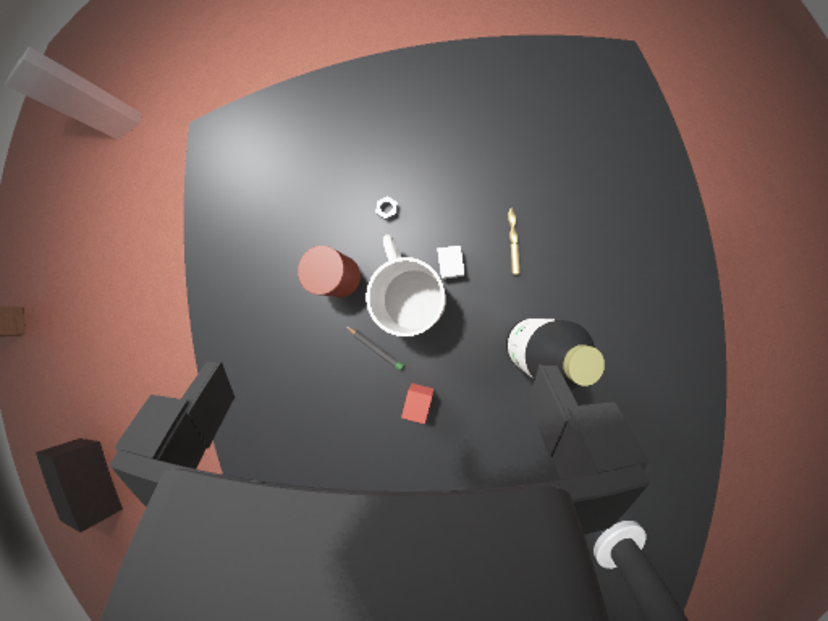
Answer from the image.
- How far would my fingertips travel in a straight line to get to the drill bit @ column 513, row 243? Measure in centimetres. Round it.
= 36
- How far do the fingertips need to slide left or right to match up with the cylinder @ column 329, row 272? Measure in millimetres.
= left: 79
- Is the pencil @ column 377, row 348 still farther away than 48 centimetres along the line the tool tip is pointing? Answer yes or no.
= No.
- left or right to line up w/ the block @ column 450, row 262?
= right
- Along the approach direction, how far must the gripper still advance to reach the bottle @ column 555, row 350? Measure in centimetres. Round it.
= 14
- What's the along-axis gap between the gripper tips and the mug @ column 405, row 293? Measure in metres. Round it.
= 0.31
